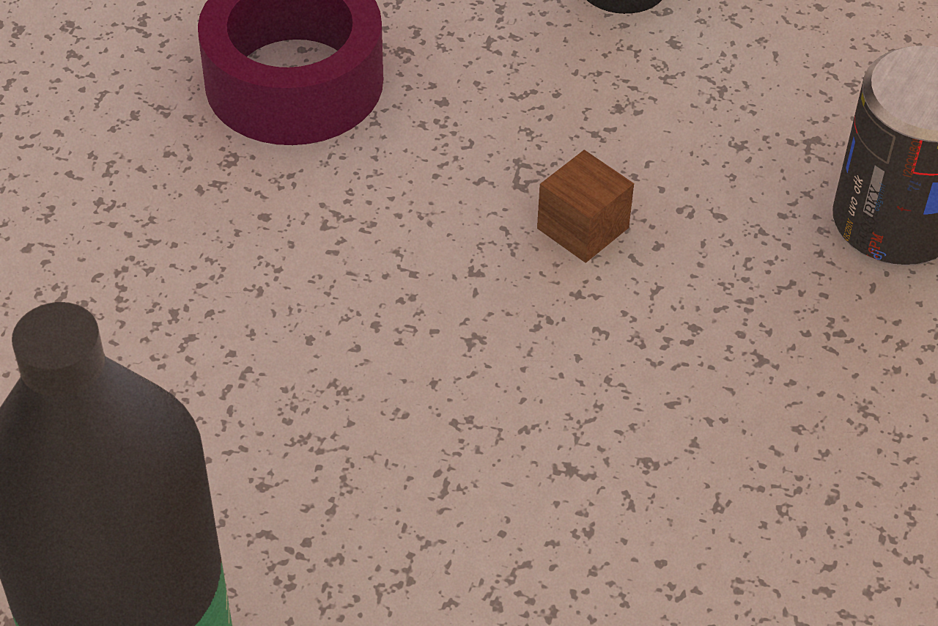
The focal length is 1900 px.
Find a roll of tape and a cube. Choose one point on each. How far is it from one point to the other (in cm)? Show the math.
Roll of tape: at (294, 91), depth ≈ 111.9 cm
Cube: at (585, 205), depth ≈ 107.4 cm
Difference in the image plane ≈ 18.2 cm
Depth difference = 111.9 - 107.4 = 4.5 cm
Total distance = sqrt(difference in the image plane^2 + depth difference^2) = sqrt(18.2^2 + 4.5^2) = 18.7 cm
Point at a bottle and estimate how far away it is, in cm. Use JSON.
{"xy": [101, 489], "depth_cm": 68.7}
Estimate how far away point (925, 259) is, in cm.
109.3
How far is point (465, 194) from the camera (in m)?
1.13
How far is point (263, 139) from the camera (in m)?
1.15
